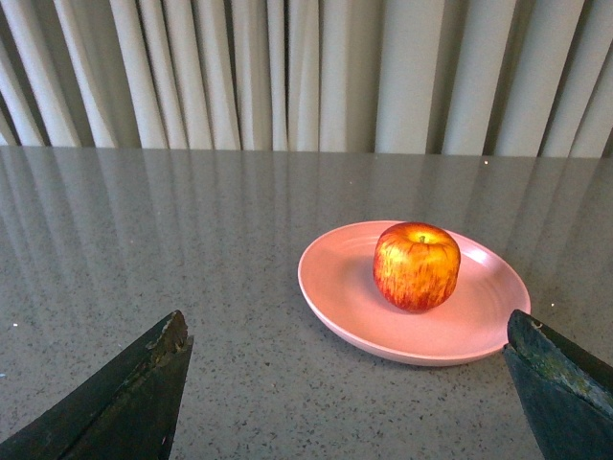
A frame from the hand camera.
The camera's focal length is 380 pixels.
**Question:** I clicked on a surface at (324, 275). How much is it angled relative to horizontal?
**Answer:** 32 degrees

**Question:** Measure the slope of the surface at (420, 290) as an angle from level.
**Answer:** 88 degrees

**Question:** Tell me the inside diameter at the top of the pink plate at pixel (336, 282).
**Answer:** 18.5 cm

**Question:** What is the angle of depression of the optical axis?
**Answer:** 28 degrees

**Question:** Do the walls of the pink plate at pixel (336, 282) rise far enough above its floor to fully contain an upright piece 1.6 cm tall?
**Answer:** yes

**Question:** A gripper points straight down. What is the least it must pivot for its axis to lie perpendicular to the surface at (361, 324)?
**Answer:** 2 degrees

